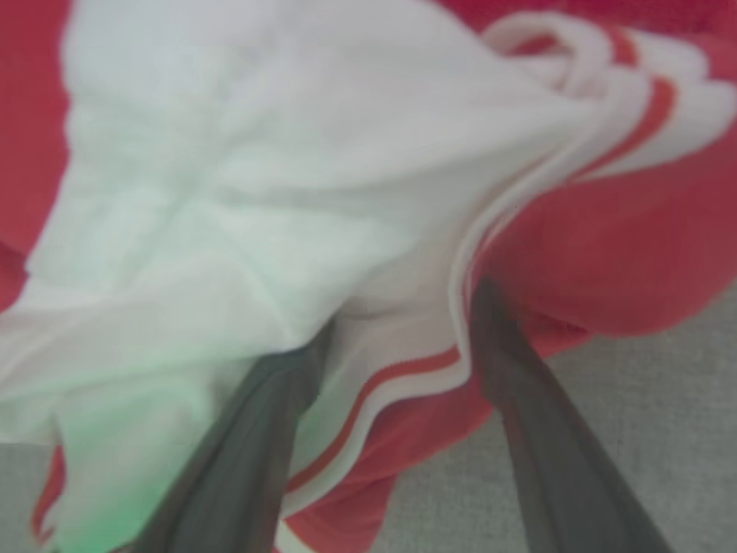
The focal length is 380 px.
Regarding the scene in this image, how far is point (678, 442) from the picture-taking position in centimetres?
7.7

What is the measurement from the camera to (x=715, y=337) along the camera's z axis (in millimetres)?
69

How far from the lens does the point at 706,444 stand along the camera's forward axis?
0.247ft

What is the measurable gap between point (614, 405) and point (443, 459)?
0.04m

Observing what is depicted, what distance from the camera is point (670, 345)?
7.2cm

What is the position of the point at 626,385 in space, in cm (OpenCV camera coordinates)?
(5.5, 2.4, 7.6)

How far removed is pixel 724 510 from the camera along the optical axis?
7.9 centimetres

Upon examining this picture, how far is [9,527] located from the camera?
148 millimetres

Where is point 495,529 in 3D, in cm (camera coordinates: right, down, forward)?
(3.2, 6.5, 9.5)

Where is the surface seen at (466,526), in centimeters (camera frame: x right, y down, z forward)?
(2.5, 6.4, 9.6)

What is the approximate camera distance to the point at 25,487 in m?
0.14

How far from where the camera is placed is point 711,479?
0.08 metres

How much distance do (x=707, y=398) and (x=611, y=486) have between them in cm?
4.2

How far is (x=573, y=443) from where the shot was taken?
0.06m
